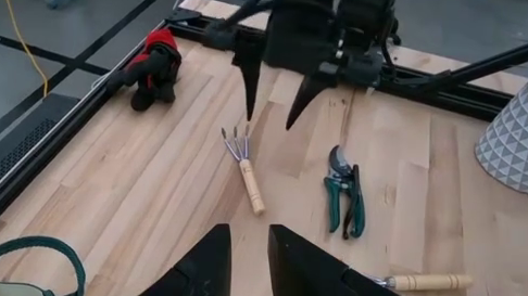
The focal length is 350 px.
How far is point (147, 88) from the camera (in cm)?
58.0
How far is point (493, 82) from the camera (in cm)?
67.2
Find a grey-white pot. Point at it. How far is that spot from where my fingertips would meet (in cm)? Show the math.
Where the fingertips would meet: at (251, 243), depth ≈ 11.0 cm
Grey-white pot: at (518, 150), depth ≈ 49.1 cm
Forward = object depth - fingertip depth = 49.1 - 11.0 = 38.1 cm
Right of the fingertips ≈ 41.3 cm
Down from the fingertips ≈ -6.4 cm
Total distance = √(forward² + right² + down²) = √(38.1² + 41.3² + (-6.4)²) = 56.6 cm
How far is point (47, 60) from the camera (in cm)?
207.4
